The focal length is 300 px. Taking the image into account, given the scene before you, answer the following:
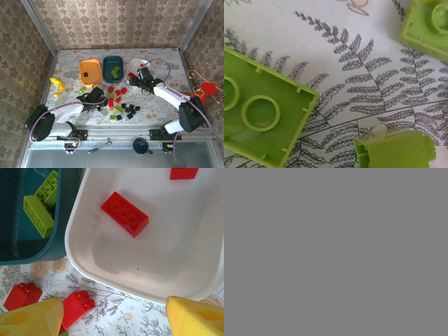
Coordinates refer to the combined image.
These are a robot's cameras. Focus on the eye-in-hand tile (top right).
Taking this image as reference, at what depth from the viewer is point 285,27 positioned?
128 millimetres

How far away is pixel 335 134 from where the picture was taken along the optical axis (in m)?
0.125

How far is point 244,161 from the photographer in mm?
121

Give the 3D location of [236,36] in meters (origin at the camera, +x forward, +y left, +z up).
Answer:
(0.126, 0.040, 0.019)

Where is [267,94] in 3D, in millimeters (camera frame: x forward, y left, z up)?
(113, 25, -4)

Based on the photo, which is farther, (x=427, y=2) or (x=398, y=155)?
(x=427, y=2)

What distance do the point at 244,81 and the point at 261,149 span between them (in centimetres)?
2.6

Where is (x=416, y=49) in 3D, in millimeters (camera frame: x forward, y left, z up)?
(125, -35, 15)

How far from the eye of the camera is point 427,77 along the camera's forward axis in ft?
0.428

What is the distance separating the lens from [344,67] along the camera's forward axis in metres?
0.128

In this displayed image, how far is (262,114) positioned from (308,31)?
0.040 m

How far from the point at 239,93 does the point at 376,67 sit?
0.056 m

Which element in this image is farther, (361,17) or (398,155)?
(361,17)

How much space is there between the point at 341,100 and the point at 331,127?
0.040 feet

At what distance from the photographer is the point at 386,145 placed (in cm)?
9.5

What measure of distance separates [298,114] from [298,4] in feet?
0.157

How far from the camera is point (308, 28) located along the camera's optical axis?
0.421 ft

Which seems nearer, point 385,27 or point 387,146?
point 387,146

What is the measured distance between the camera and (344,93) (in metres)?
0.127

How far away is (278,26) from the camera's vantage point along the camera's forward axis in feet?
0.418

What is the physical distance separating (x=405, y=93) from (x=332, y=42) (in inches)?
1.52
